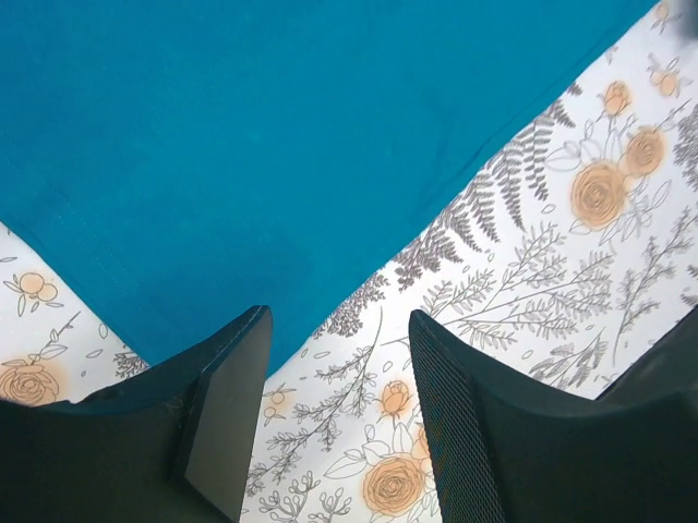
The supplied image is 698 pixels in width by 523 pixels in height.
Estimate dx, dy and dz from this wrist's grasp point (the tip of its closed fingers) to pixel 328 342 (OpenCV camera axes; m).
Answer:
(-0.005, 0.024, 0.083)

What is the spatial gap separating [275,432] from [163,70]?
190 millimetres

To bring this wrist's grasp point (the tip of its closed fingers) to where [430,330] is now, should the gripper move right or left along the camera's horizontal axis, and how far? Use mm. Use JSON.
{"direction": "right", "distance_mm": 26}

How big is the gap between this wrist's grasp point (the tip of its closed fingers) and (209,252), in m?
0.090

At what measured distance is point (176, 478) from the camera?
6.8 cm

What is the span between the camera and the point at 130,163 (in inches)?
7.70

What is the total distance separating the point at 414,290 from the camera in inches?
9.43

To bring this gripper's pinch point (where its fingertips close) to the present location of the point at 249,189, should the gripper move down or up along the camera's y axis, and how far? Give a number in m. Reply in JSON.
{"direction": "up", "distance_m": 0.055}

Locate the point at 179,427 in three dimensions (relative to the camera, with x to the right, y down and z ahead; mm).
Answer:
(-26, 27, 69)

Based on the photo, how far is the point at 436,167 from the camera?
0.755ft

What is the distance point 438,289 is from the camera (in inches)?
9.56

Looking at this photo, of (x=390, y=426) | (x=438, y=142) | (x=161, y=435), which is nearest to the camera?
(x=161, y=435)

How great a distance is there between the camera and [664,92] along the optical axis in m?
0.259

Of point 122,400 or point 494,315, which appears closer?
point 122,400

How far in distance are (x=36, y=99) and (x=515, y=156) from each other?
238 millimetres

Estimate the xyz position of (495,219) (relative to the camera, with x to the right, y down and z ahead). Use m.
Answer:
(0.089, -0.026, 0.245)

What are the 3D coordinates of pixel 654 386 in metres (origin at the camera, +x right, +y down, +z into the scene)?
(0.218, 0.084, 0.293)

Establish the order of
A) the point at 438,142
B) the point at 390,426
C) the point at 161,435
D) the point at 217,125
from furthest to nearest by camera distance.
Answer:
the point at 390,426 > the point at 438,142 > the point at 217,125 > the point at 161,435

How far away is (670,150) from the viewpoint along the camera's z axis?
26.6 cm

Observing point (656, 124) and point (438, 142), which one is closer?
point (438, 142)

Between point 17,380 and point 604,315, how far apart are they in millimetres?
332

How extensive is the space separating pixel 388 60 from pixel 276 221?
0.100 m

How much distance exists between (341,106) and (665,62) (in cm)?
20.4

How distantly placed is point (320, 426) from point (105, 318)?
125 mm

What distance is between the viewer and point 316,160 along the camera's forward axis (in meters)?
0.215

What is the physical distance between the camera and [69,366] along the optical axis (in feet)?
0.668
